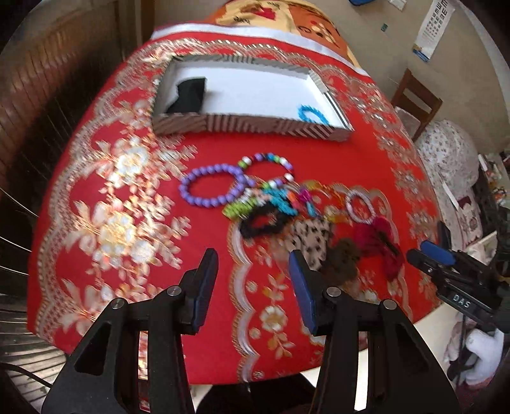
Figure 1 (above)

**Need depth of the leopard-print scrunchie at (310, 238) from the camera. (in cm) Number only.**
18.4

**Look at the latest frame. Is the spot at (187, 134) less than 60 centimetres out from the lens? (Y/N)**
Y

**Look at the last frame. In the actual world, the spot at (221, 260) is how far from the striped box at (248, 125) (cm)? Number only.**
18.4

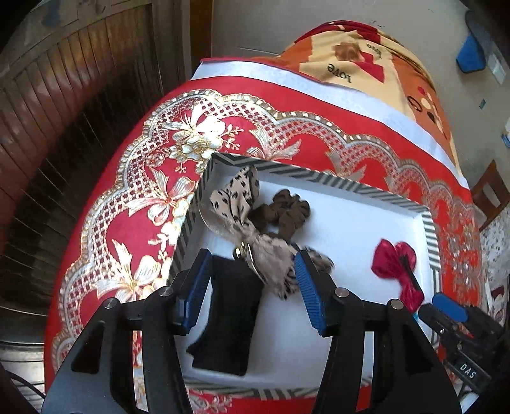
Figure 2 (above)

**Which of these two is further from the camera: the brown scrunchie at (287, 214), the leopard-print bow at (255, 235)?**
brown scrunchie

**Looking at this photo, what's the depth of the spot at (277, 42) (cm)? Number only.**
43.8

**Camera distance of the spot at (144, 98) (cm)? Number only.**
38.5

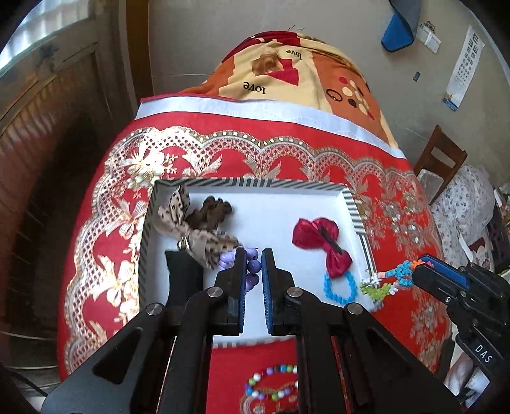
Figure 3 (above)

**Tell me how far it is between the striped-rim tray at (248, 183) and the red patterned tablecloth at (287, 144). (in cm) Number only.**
12.4

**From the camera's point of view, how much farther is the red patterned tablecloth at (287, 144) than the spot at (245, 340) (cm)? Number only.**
15.6

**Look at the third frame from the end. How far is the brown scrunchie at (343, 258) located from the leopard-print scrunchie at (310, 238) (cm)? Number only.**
6.2

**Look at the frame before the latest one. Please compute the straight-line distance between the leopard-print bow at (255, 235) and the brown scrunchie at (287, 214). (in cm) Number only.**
4.5

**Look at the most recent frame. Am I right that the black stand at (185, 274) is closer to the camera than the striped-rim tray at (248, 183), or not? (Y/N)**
Y

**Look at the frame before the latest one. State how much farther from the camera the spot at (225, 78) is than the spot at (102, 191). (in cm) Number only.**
6.7

